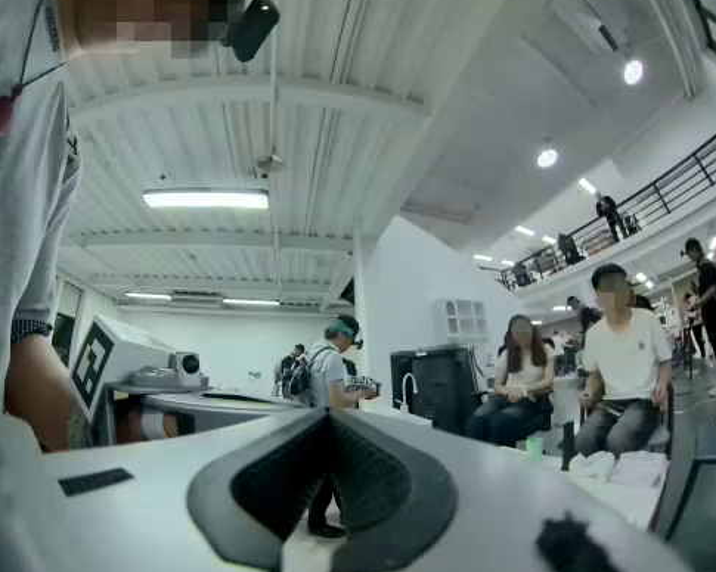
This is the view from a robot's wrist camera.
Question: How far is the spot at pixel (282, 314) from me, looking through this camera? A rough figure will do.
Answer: 488 cm.

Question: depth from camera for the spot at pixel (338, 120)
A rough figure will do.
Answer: 145 cm.

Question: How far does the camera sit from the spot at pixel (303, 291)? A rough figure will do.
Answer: 432 cm.

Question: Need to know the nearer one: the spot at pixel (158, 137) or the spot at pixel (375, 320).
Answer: The spot at pixel (158, 137).

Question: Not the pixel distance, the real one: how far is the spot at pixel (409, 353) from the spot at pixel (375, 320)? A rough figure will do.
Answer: 50 cm.

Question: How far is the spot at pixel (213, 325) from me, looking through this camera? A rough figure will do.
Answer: 430 cm.

